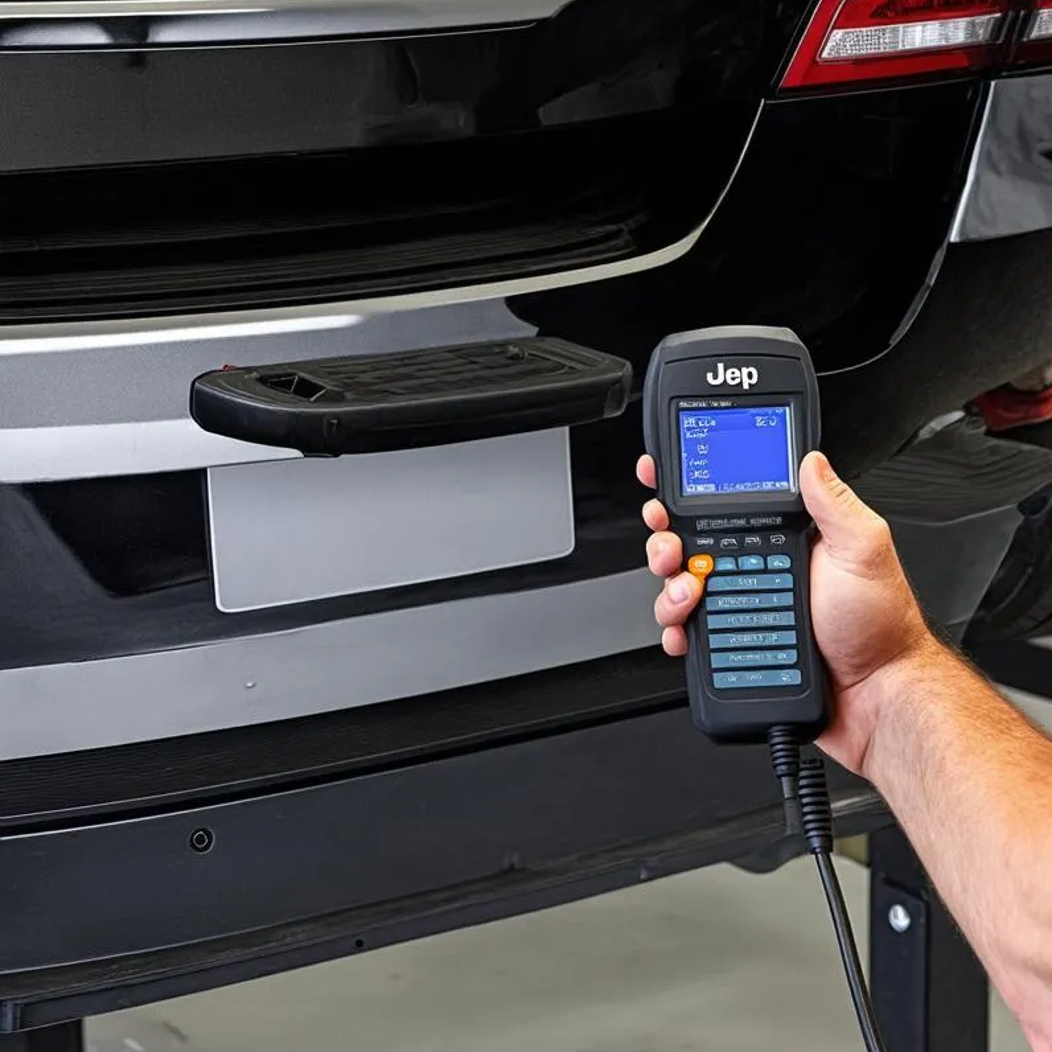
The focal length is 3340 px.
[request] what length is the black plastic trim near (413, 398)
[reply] 0.34 m
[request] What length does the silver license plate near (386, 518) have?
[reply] 0.29 m
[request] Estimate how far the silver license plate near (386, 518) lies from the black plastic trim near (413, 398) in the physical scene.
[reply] 0.14 m
